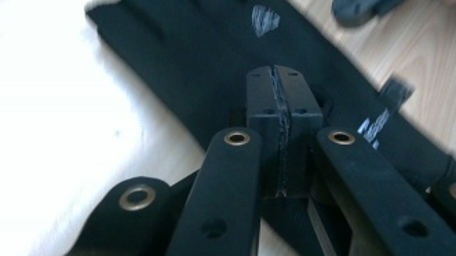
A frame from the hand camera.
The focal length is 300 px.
What would you say the width of the small white logo at (266, 17) is?
Width-wise, the small white logo at (266, 17) comes in at 0.6 inches.

Looking at this photo, what's the depth of the small white logo at (266, 17)?
Seen from the camera, the small white logo at (266, 17) lies at a depth of 7.0 inches.

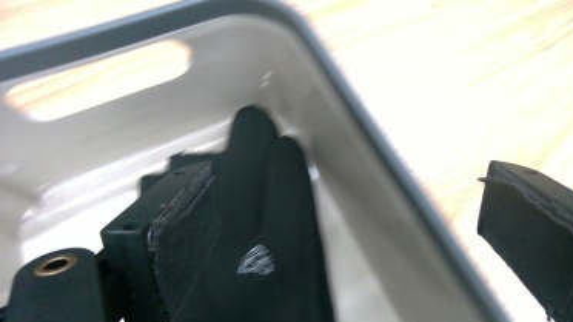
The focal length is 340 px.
Looking at this photo, what's the depth of the small white logo at (258, 262)?
Seen from the camera, the small white logo at (258, 262) lies at a depth of 7.5 inches.

